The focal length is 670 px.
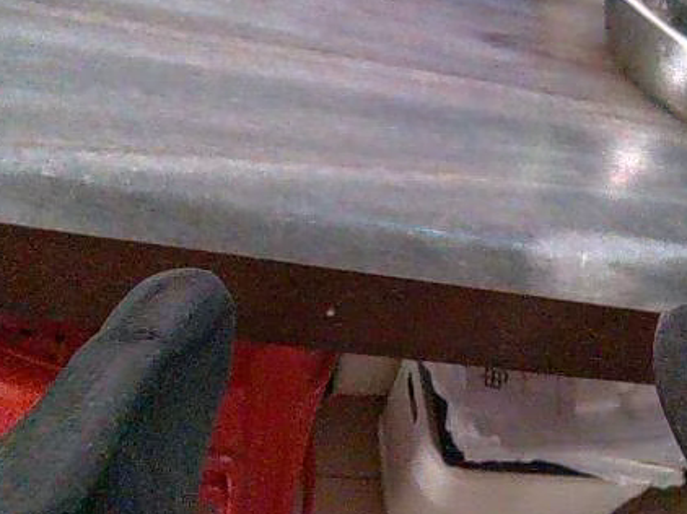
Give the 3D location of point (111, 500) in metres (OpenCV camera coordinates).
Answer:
(-0.022, 0.023, 0.063)

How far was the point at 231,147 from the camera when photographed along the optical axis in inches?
6.44

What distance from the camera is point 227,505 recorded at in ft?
1.525

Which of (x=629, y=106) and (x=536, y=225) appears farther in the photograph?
(x=629, y=106)

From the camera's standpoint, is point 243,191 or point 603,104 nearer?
point 243,191

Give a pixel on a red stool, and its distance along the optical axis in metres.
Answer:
(264,441), 0.450 metres

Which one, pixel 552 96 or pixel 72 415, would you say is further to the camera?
pixel 552 96

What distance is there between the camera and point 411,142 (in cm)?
18.5

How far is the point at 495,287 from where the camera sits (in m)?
0.170

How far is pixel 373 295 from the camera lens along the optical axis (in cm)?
16.9

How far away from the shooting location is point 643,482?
2.515 feet

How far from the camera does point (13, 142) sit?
0.479 feet

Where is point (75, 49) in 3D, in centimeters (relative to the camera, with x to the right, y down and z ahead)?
(-6.8, -5.3, 17.7)

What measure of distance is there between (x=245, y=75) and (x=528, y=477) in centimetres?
66.9

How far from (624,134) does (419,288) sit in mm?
109

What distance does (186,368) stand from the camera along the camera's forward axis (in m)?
0.082

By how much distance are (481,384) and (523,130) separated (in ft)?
1.949

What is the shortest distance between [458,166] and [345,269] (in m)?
0.046

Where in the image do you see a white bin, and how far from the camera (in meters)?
[526,454], 0.707 meters
